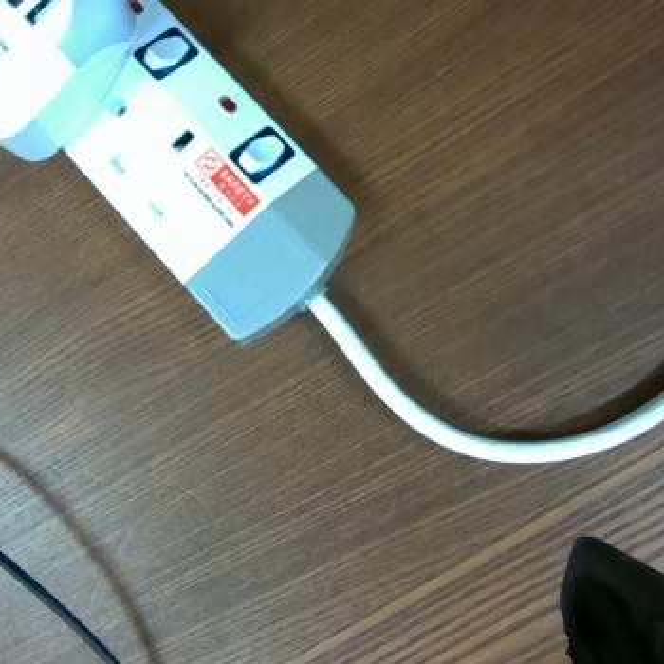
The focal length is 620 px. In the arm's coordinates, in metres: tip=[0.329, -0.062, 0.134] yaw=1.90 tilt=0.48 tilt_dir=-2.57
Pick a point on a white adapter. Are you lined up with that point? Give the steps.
White adapter: at (16, 76)
Spot straight below the gripper: (316, 444)
Gap right in the image: about -0.093 m
Gap up in the image: about 0.123 m
Image right, in the arm's axes = (cos(yaw), sin(yaw)) = (cos(1.90), sin(1.90)) = (-0.323, 0.946)
Image up, in the arm's axes = (-sin(yaw), cos(yaw)) = (-0.946, -0.323)
Move = gap right * image right + gap up * image up = -0.093 * (-0.323, 0.946) + 0.123 * (-0.946, -0.323) = (-0.086, -0.128) m
Target = tip + move = (0.329, -0.062) + (-0.086, -0.128) = (0.243, -0.190) m
Length of the move = sqrt((-0.086)^2 + (-0.128)^2) = 0.154 m
Lined up (within 0.02 m)? 0.154 >= 0.02, so no
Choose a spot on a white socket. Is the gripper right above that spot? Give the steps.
White socket: at (217, 171)
Spot straight below the gripper: (316, 444)
Gap right in the image: about -0.033 m
Gap up in the image: about 0.100 m
Image right, in the arm's axes = (cos(yaw), sin(yaw)) = (cos(1.90), sin(1.90)) = (-0.323, 0.946)
Image up, in the arm's axes = (-sin(yaw), cos(yaw)) = (-0.946, -0.323)
Move = gap right * image right + gap up * image up = -0.033 * (-0.323, 0.946) + 0.100 * (-0.946, -0.323) = (-0.084, -0.064) m
Target = tip + move = (0.329, -0.062) + (-0.084, -0.064) = (0.245, -0.126) m
Length of the move = sqrt((-0.084)^2 + (-0.064)^2) = 0.106 m
Lined up (within 0.02 m)? 0.106 >= 0.02, so no
